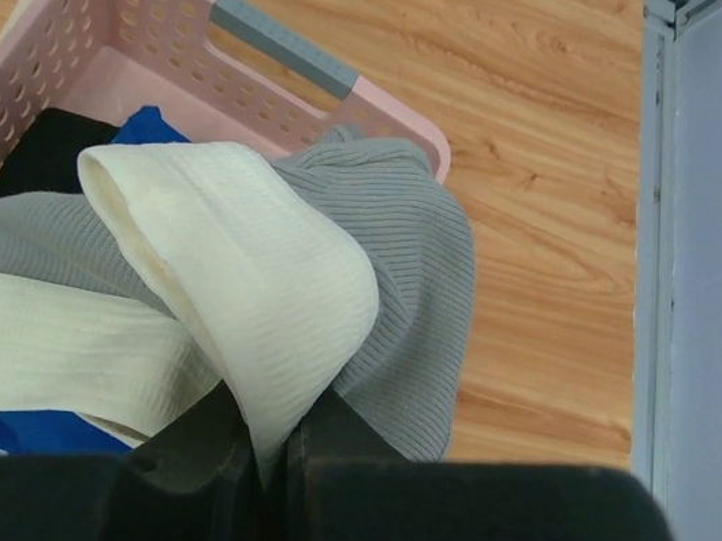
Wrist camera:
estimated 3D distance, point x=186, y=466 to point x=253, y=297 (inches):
1.4
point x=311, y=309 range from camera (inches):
4.2
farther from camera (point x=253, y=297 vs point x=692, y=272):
point x=692, y=272
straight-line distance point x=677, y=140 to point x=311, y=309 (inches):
22.9
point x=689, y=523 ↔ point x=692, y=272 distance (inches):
8.4
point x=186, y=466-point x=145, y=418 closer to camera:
point x=186, y=466
